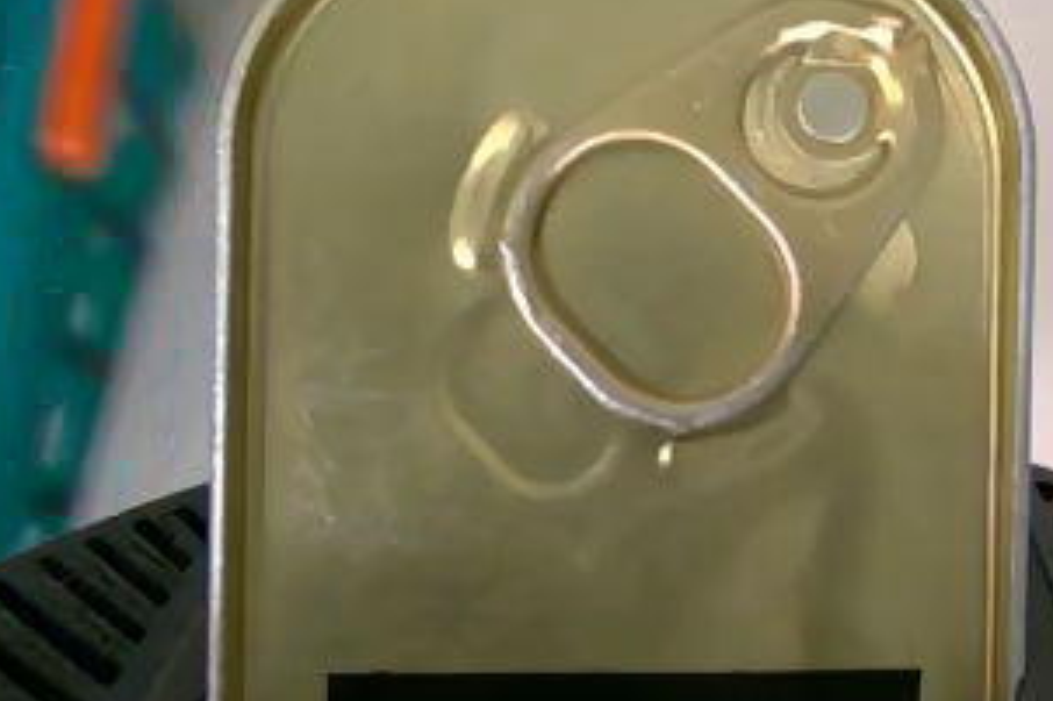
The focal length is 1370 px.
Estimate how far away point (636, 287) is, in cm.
9.4
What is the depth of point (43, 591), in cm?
9.8
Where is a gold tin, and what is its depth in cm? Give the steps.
Position in the image: (618, 448)
Edges: (218, 565), (1019, 579)
Apparent size = √((1019 − 218)² + (579 − 565)²) = 801 px
Physical size ≈ 5.5 cm
Depth = focal length × physical size / apparent size = 1370 × 5.5 / 801 = 9.4 cm
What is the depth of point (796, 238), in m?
0.10
